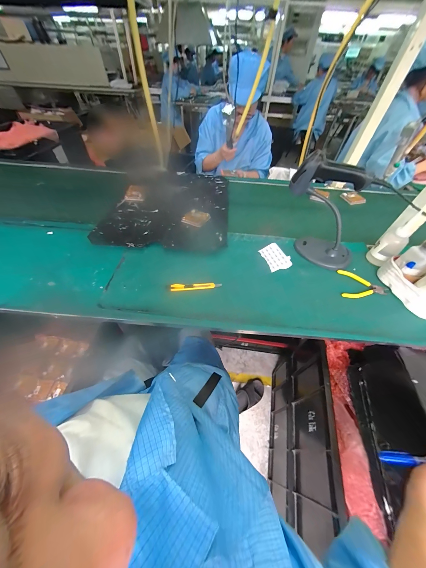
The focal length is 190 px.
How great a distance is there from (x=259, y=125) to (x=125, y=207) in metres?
0.93

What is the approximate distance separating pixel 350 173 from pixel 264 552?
61.8cm

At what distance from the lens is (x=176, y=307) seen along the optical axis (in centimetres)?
46.6

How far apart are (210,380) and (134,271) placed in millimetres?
361

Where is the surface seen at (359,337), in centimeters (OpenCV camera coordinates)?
(32.9, 12.0, 42.9)

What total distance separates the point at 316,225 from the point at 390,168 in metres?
0.51

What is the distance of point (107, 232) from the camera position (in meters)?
0.63

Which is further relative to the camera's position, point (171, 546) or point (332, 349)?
point (332, 349)

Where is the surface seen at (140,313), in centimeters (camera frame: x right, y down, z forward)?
(-17.1, 7.0, 45.2)

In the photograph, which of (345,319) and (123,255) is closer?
(345,319)

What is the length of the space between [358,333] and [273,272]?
242mm

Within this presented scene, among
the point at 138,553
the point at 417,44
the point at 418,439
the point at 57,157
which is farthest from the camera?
the point at 57,157

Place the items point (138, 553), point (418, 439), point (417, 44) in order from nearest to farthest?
point (138, 553) → point (418, 439) → point (417, 44)

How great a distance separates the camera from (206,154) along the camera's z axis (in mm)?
1183

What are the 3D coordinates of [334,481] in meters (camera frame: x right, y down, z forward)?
(0.264, 0.430, 0.416)

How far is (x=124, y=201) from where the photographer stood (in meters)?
0.75

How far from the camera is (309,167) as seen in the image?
0.47m

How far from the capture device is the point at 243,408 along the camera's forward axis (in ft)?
3.24

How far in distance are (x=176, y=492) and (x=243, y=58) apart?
1.40 m

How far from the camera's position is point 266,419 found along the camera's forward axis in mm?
1003

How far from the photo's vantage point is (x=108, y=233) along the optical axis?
0.62 meters

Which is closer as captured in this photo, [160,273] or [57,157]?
[160,273]

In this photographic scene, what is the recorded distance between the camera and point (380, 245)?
54.7cm
